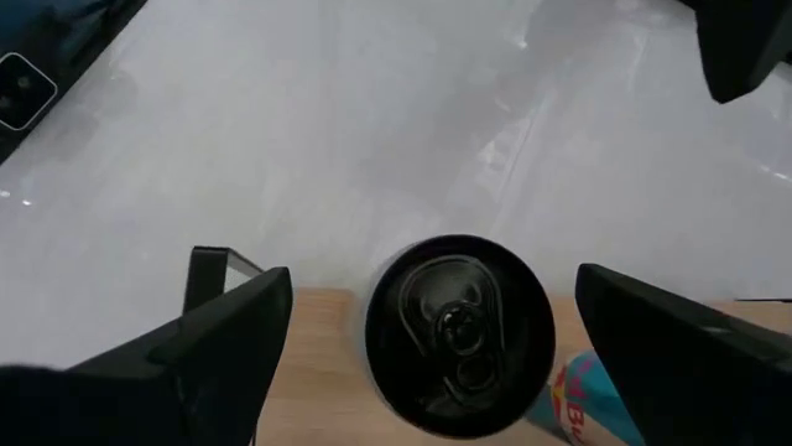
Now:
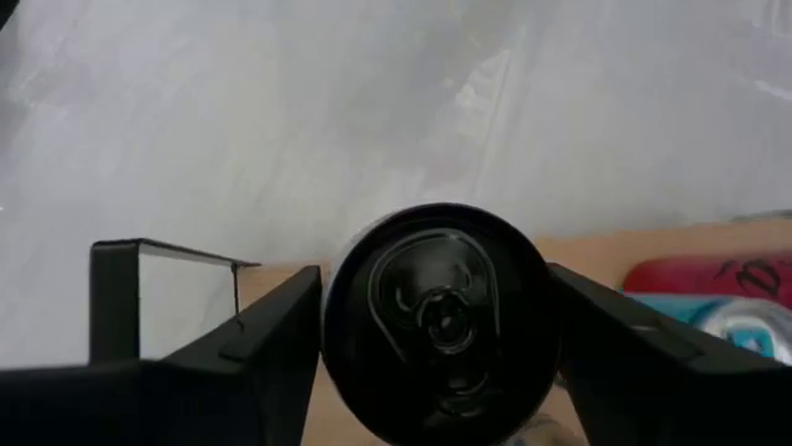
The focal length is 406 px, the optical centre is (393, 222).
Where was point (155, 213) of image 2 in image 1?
[199, 225]
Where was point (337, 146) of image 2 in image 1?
[368, 184]
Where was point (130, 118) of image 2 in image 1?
[190, 139]
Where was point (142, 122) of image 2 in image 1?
[200, 143]
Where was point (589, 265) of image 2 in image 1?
hidden
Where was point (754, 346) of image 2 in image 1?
hidden
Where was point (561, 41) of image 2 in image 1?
[579, 112]
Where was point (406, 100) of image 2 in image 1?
[434, 150]
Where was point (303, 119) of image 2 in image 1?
[341, 157]
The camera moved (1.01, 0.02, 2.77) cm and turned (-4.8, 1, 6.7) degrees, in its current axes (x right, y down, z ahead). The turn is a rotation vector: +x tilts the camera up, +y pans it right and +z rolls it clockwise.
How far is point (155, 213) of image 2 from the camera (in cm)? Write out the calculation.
In image 1: (199, 225)
Lens distortion: small
With the camera's turn undone = (199, 225) rotated by (4.8, -1, -6.7) degrees = (190, 214)
Parallax in x = 190 - 155 = 35 px
Pixels from centre = 190 - 393 = -203 px
Depth = (focal length * move right - pixels from centre * move ahead) / parallax = (406 * 1.01 - (-203) * 2.77) / 35 = (410.06 - (-562.31)) / 35 = 972.37 / 35 = 27.8 cm
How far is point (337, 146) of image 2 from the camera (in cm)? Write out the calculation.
In image 1: (368, 184)
Lens distortion: small
With the camera's turn undone = (368, 184) rotated by (4.8, -1, -6.7) degrees = (354, 153)
Parallax in x = 354 - 337 = 17 px
Pixels from centre = 354 - 393 = -39 px
Depth = (focal length * move right - pixels from centre * move ahead) / parallax = (406 * 1.01 - (-39) * 2.77) / 17 = (410.06 - (-108.03)) / 17 = 518.09 / 17 = 30.5 cm
